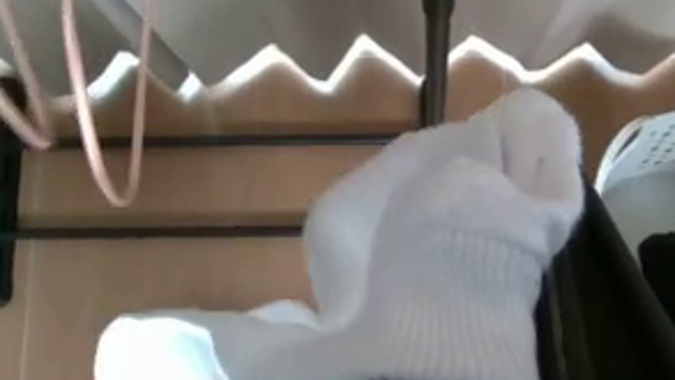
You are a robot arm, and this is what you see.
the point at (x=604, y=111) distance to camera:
1.345 m
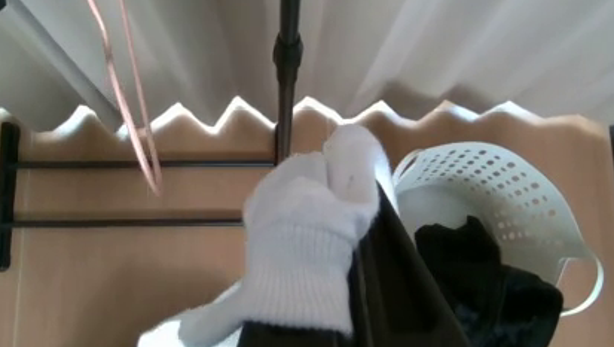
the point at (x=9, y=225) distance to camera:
1.265 m
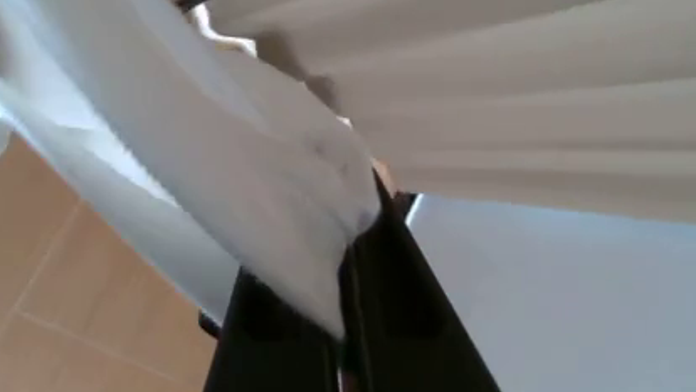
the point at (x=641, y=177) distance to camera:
1.158 m
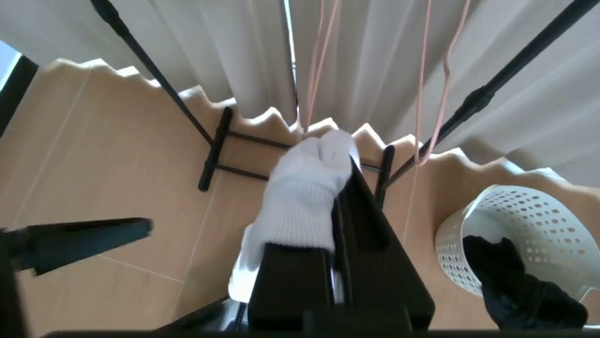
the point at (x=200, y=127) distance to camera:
1.165 m
